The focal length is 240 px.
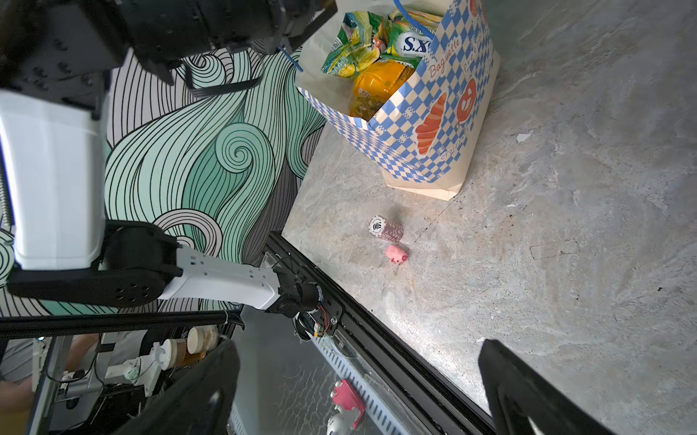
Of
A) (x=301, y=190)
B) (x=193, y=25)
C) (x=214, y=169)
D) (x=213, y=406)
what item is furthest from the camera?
(x=301, y=190)

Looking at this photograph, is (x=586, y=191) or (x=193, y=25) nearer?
(x=193, y=25)

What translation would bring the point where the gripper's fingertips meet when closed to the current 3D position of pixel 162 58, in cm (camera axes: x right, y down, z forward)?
(-16.0, -16.9, 10.6)

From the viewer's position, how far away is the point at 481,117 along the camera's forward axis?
0.405m

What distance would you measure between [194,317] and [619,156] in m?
1.008

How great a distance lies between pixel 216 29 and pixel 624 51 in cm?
53.2

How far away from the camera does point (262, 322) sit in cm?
74.6

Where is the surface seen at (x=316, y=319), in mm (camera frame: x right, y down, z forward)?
(-101, 240, 592)

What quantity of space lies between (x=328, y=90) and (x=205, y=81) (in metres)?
0.352

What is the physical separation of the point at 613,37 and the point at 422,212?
1.237 feet

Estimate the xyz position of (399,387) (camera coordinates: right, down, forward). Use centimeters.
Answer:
(7.4, 29.6, 44.5)

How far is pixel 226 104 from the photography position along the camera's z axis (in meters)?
0.639

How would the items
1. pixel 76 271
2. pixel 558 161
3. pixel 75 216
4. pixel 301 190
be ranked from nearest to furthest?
pixel 75 216 → pixel 76 271 → pixel 558 161 → pixel 301 190

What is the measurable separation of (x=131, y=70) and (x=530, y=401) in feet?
2.466

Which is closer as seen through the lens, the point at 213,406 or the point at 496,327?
the point at 213,406

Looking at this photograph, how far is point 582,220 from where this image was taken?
34.0 cm

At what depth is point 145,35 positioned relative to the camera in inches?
7.26

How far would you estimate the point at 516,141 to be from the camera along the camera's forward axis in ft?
1.369

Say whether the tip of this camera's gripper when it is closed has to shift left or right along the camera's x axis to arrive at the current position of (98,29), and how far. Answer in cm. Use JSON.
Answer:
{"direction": "left", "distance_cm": 17.6}

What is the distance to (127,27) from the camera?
180 millimetres

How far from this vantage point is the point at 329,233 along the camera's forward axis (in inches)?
25.74

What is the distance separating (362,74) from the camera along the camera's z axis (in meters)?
0.419

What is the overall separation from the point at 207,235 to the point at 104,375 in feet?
1.517

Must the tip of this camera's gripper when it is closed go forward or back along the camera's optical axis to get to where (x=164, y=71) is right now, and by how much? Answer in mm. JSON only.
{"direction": "forward", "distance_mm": 119}

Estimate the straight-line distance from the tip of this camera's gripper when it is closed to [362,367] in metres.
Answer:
0.471

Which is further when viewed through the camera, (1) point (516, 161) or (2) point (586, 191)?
(1) point (516, 161)

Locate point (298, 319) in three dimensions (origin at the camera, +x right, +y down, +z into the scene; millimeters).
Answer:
(-156, 257, 635)
